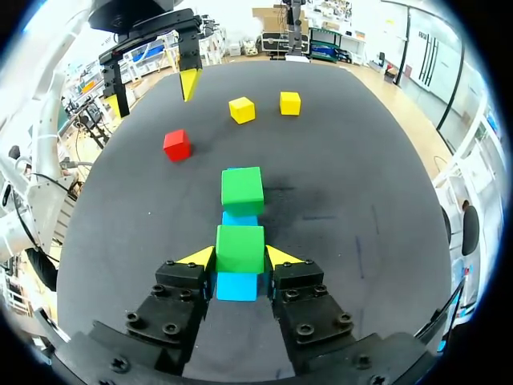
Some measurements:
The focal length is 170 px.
**Question:** Looking at the picture, what's the actual width of the green cube @ (239, 246)?
A. 0.010m B. 0.017m C. 0.029m
**Answer:** C

**Question:** Ranking the yellow cube @ (241, 107) and the green cube @ (239, 246) by distance from the camera, which comes out farther?
A. the green cube B. the yellow cube
**Answer:** B

**Question:** Looking at this photo, what's the depth of the red cube @ (177, 144)?
A. 0.207m B. 2.143m C. 0.450m D. 0.983m
**Answer:** A

